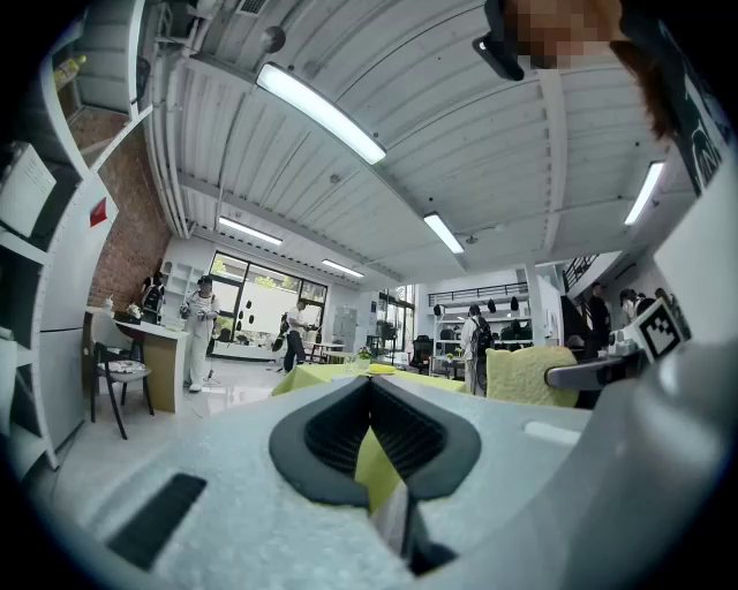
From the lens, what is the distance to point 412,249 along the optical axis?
3.55 m

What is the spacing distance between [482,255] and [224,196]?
5.07 m

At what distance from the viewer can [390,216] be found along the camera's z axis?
8.770ft

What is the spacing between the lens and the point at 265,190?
2.23 metres

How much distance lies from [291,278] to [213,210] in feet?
8.96

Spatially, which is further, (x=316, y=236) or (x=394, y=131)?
(x=316, y=236)

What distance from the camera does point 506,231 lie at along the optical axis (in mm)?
2506

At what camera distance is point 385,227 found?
2.99m

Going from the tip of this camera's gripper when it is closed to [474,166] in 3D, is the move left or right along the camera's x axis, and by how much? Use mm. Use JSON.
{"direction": "right", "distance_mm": 1223}

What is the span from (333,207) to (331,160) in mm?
880

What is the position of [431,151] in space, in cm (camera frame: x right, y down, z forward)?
(69.1, -150.3, 151.3)

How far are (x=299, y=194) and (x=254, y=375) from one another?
343.6 cm

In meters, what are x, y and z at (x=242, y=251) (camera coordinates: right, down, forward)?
(-3.241, -1.017, 3.903)

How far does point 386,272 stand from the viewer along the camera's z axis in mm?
4706

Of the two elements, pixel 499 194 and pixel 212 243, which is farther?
pixel 212 243

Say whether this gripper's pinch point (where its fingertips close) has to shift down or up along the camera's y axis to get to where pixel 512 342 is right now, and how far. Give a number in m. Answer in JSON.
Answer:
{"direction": "down", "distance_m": 0.898}

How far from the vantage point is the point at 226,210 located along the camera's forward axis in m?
2.61

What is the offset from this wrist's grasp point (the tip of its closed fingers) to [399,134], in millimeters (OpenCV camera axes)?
(313, -1627, 1268)

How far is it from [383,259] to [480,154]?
3018 mm

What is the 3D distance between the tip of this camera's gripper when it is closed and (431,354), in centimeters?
429.0

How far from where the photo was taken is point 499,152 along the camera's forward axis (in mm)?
1291

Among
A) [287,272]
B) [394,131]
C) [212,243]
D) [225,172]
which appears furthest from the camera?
[287,272]

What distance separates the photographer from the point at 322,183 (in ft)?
6.97

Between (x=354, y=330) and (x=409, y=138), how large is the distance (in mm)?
4589

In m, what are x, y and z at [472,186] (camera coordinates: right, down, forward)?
(1.341, -1.347, 1.835)

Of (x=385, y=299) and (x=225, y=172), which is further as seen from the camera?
(x=385, y=299)

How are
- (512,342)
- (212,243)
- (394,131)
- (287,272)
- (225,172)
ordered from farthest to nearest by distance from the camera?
(287,272) > (212,243) > (512,342) > (225,172) > (394,131)
